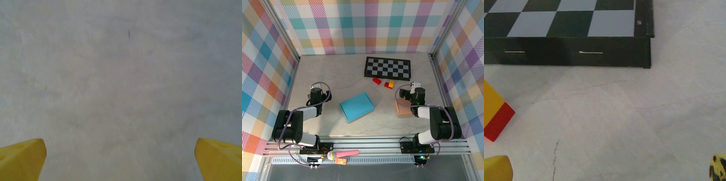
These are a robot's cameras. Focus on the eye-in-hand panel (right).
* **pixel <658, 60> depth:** 20.8 centimeters
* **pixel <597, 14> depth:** 19.8 centimeters
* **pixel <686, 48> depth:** 21.3 centimeters
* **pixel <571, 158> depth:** 15.8 centimeters
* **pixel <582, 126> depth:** 17.2 centimeters
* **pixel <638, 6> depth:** 19.8 centimeters
